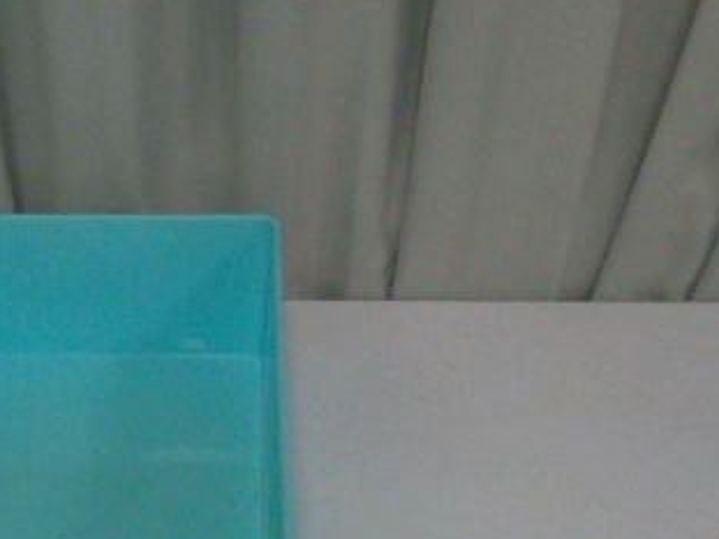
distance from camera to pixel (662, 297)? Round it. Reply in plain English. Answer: About 70 centimeters from the camera.
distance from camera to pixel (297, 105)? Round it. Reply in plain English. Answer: 60 centimeters.
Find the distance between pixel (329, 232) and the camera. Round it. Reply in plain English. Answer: Estimated at 64 centimeters.
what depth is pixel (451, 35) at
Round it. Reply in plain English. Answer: Approximately 59 centimeters.
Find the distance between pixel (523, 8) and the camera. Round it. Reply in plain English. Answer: 59 centimeters.
